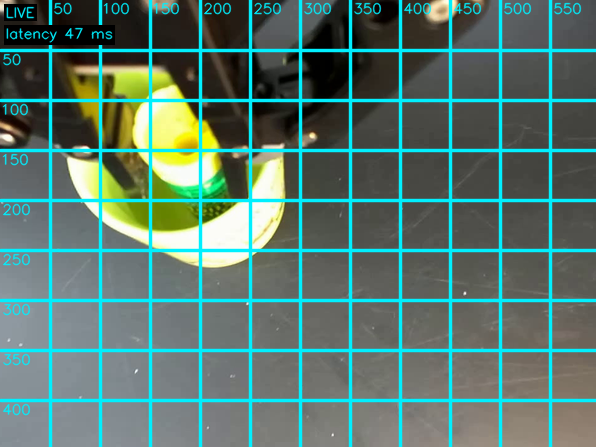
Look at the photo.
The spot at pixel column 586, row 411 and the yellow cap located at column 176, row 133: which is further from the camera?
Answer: spot at pixel column 586, row 411
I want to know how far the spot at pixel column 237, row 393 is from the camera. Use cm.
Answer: 24
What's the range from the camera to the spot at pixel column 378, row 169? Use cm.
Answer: 27
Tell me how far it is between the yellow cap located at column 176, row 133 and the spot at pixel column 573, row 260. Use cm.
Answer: 23
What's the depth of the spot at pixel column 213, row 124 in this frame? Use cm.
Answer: 11
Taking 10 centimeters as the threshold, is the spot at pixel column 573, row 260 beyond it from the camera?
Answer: Yes.
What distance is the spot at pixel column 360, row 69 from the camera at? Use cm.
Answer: 9
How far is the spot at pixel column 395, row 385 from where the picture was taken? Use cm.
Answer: 25
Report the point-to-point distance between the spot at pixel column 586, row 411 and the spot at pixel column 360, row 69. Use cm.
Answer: 24
